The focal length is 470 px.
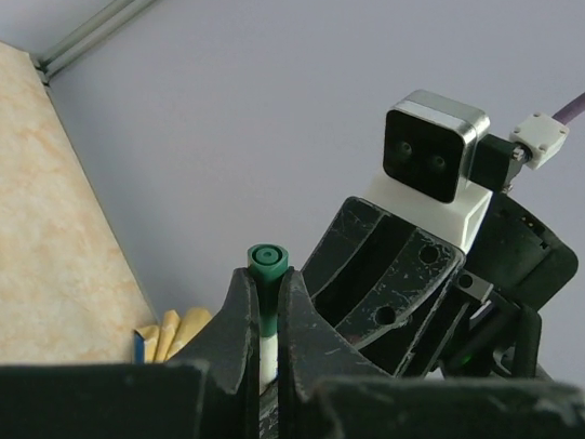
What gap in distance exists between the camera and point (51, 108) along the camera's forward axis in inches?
26.40

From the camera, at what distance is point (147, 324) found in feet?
2.054

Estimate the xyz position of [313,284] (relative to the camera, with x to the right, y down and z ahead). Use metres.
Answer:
(0.009, 0.029, 0.207)

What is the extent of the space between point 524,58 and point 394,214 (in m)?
0.505

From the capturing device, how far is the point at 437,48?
0.639 meters

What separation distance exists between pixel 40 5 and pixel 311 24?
15.33 inches

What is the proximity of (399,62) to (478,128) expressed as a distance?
0.481 m

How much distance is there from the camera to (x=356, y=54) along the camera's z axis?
663 mm

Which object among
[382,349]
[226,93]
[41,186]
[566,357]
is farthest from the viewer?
[226,93]

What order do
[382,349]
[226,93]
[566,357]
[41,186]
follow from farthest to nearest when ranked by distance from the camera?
1. [226,93]
2. [566,357]
3. [41,186]
4. [382,349]

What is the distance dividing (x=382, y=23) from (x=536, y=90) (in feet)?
0.727

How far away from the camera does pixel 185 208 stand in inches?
28.37

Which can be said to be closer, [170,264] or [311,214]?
[311,214]

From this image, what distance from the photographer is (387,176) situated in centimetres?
24.4

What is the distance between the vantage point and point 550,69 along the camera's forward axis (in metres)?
0.609

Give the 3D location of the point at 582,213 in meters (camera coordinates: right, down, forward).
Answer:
(0.364, -0.008, 0.601)

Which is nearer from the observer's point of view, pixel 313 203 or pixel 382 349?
pixel 382 349

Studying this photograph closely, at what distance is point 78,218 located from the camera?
599 millimetres

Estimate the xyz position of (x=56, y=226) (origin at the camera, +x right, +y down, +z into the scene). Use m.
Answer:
(-0.287, 0.008, 0.553)

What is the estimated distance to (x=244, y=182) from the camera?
700 millimetres

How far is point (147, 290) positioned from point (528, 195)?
560 mm

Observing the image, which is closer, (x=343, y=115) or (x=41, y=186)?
(x=41, y=186)

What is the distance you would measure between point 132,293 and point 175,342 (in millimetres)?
99
